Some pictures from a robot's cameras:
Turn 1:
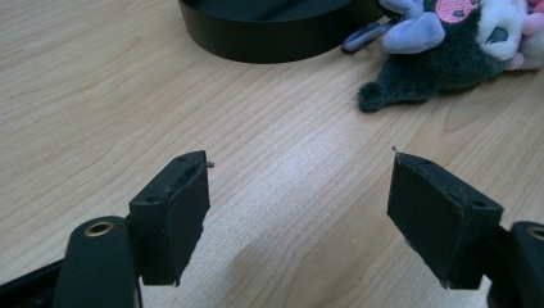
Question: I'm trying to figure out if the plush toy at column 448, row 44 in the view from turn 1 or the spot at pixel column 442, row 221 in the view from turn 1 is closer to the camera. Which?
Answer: The spot at pixel column 442, row 221 in the view from turn 1.

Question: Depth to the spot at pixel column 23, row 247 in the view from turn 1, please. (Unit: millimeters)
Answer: Approximately 127 millimeters.

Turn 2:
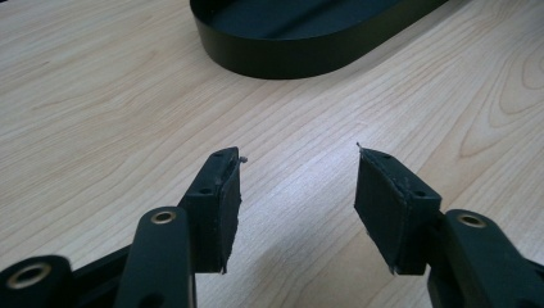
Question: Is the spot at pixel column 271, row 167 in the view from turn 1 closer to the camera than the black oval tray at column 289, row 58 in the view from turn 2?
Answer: Yes.

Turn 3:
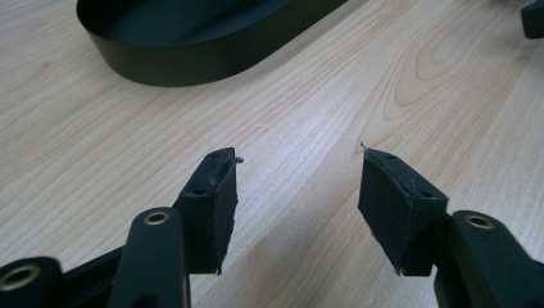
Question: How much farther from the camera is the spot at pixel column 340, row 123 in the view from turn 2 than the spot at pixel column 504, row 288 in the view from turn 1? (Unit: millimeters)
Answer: 107 millimeters.

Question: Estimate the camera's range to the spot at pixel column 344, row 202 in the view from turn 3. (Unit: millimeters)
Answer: Approximately 131 millimeters.

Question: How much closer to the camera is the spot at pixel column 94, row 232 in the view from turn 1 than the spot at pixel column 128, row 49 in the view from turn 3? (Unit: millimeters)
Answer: 105 millimeters.

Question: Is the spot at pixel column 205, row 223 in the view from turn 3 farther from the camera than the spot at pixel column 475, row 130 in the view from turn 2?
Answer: No.

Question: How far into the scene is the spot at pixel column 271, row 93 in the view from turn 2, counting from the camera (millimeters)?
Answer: Approximately 188 millimeters.

